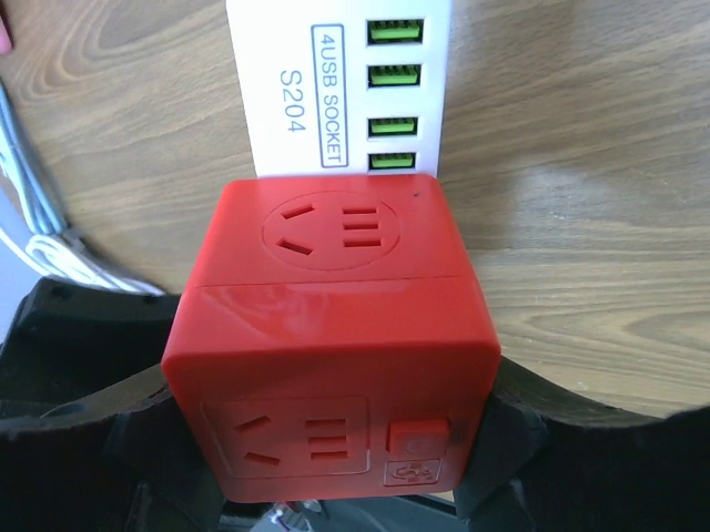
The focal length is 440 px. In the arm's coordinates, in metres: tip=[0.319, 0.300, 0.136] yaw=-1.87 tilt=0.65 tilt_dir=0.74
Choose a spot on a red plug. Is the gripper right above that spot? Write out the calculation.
Red plug: at (331, 359)
Going straight down, the gripper lands at: (457, 216)
Offset right in the image ≈ 0.033 m (measured parallel to the ground, though from here the point appears left of the landing spot)
Offset up in the image ≈ 0.041 m (measured parallel to the ground, though from here the point appears below the landing spot)
Image right, in the arm's axes = (cos(yaw), sin(yaw)) = (cos(-1.87), sin(-1.87)) = (-0.295, -0.956)
Image up, in the arm's axes = (-sin(yaw), cos(yaw)) = (0.956, -0.295)
Move = offset right · image right + offset up · image up = 0.033 · (-0.295, -0.956) + 0.041 · (0.956, -0.295) = (0.029, -0.044) m
New position = tip + move = (0.319, 0.300) + (0.029, -0.044) = (0.348, 0.256) m
Distance to move = √(0.029² + (-0.044)²) = 0.053 m
Lined up (within 0.02 m)? 0.053 ≥ 0.02, so no
